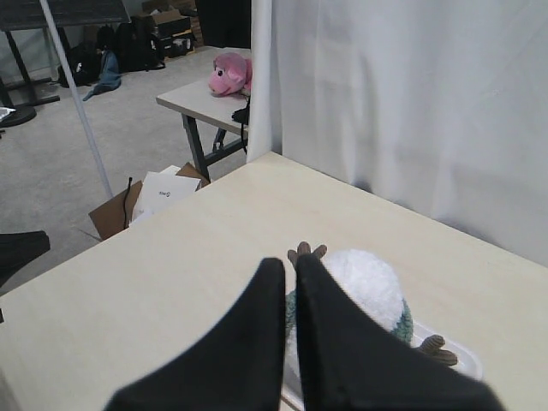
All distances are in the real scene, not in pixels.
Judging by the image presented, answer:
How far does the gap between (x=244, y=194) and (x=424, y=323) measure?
0.423m

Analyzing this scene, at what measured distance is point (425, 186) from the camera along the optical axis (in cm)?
74.3

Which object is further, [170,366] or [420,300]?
[420,300]

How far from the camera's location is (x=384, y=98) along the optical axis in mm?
714

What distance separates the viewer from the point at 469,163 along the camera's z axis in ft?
2.194

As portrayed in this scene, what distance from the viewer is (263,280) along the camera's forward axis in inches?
3.91

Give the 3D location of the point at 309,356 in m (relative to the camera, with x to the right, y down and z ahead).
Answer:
(0.007, 0.034, 0.086)

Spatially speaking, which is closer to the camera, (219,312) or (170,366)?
(170,366)

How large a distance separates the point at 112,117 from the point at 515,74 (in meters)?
2.756

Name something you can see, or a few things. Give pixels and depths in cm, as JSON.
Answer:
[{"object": "snowman", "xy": [368, 287], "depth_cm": 37.3}, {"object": "pink plush", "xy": [229, 76], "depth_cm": 123.3}, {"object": "cardboard box", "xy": [155, 197], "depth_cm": 141.7}]

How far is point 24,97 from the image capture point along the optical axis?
336.7cm

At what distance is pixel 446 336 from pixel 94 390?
458mm

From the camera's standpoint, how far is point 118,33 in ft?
11.465

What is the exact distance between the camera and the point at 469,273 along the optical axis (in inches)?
25.72

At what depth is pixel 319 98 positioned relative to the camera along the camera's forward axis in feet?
2.642

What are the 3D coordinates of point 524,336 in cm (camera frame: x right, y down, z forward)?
(33.0, 19.4, 55.9)

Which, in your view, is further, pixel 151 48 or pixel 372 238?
pixel 151 48

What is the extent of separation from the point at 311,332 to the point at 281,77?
0.814 meters
